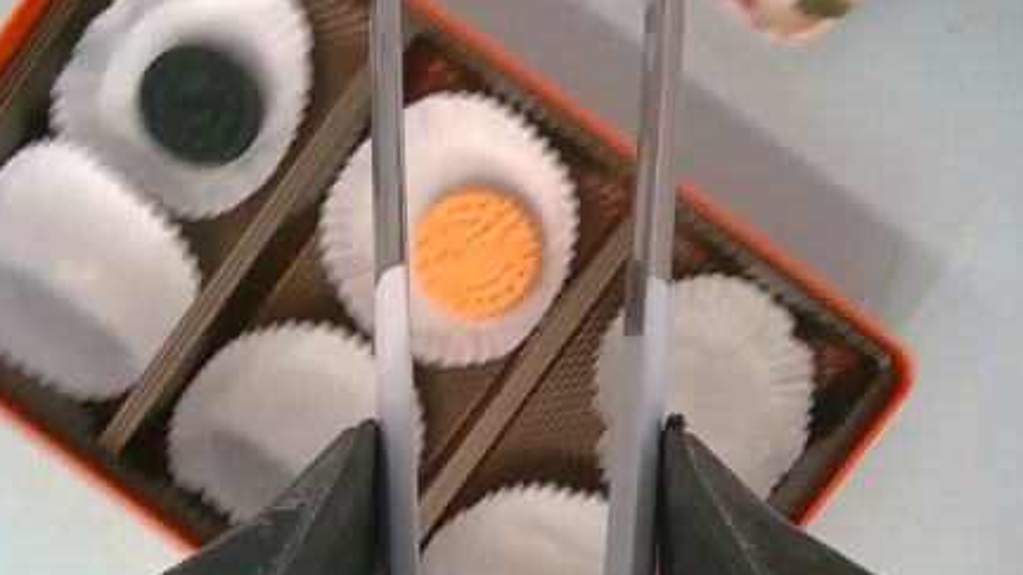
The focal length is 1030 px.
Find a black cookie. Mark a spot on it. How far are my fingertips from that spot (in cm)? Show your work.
Where the fingertips would meet: at (520, 452), depth: about 14.9 cm
Black cookie: at (200, 102), depth: about 38.3 cm
Forward = object depth - fingertip depth = 38.3 - 14.9 = 23.4 cm
Right of the fingertips: about -12.3 cm
Down from the fingertips: about -10.5 cm
Total distance = sqrt(forward^2 + right^2 + down^2) = sqrt(23.4^2 + (-12.3)^2 + (-10.5)^2) = 28.4 cm
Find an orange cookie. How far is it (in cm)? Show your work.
Location: (477, 249)
Edge pixels: (477, 188), (477, 318)
Size in pixels = 318 - 188 = 130 px
Actual size: about 4.8 cm
Distance from the camera = focal length * actual size / size in pixels = 1030 * 4.8 / 130 = 38.0 cm
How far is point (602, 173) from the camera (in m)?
0.372
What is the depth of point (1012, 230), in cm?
39.3
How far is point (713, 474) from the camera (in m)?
0.122
